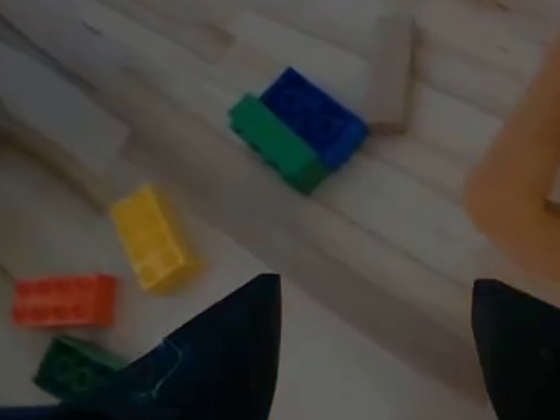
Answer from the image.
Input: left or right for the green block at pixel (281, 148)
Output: left
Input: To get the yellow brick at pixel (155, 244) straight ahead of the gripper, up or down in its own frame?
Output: down
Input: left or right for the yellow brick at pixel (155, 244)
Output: left
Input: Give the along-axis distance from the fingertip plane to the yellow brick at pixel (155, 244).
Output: about 20.4 cm
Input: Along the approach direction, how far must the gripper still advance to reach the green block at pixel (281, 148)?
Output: about 20.5 cm
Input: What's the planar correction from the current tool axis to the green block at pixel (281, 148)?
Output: left 4.0 cm, down 2.3 cm
